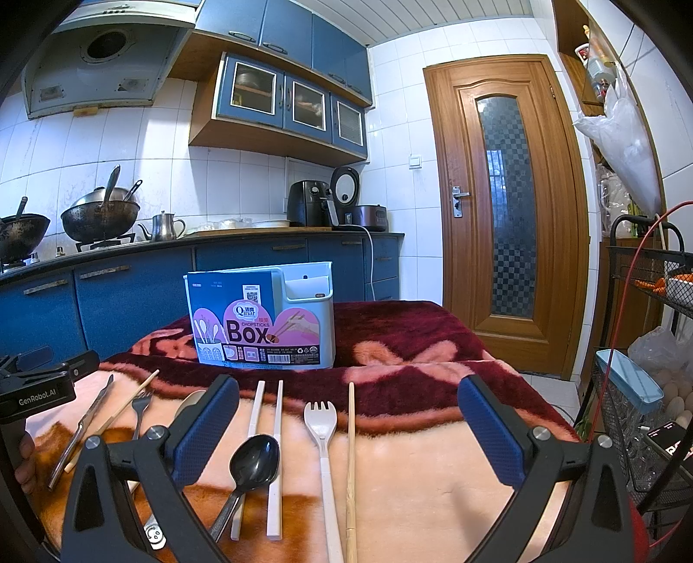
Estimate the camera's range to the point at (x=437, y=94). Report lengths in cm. 121 cm
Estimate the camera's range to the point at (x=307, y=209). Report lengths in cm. 127 cm
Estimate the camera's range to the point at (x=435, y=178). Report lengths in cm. 140 cm
